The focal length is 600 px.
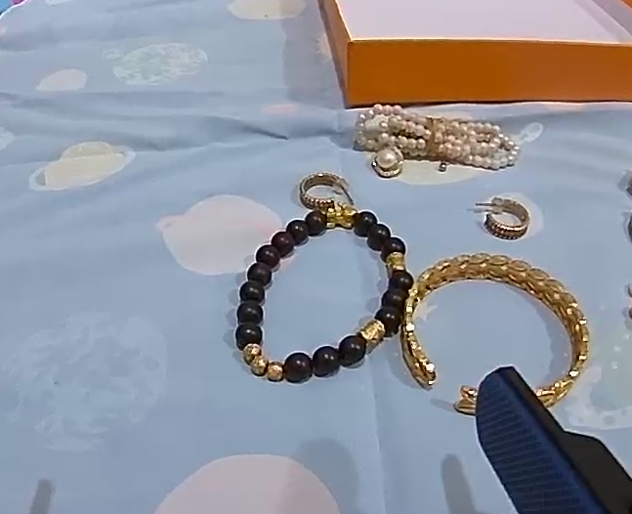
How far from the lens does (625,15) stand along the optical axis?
340 millimetres

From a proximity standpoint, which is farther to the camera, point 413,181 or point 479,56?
point 479,56

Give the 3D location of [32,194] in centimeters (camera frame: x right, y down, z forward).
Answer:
(-11.7, -2.5, 23.0)

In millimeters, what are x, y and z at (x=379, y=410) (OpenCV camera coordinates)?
(18, 43, 163)

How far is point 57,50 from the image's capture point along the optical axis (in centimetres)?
32.8

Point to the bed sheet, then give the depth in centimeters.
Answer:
[29, 173], 23.9 centimeters

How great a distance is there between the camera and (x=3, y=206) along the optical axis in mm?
224

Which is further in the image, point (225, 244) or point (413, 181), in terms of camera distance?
point (413, 181)

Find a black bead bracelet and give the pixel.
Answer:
(323,295)

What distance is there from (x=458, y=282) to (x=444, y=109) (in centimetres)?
10.6

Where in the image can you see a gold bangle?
[495, 323]

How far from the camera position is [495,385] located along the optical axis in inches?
4.47

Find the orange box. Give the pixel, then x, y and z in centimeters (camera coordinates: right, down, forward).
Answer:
(519, 64), at (9.7, -8.6, 25.9)

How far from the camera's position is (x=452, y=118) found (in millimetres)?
251

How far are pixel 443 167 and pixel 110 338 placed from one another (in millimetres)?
144

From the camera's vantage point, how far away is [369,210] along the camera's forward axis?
22.3cm

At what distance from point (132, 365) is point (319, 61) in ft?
0.65

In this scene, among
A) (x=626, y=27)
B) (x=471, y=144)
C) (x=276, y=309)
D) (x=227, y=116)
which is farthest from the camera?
(x=626, y=27)

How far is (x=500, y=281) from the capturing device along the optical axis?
195mm

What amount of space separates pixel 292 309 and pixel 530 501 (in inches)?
4.26

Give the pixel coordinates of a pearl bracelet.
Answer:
[437,142]

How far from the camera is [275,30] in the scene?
334 mm
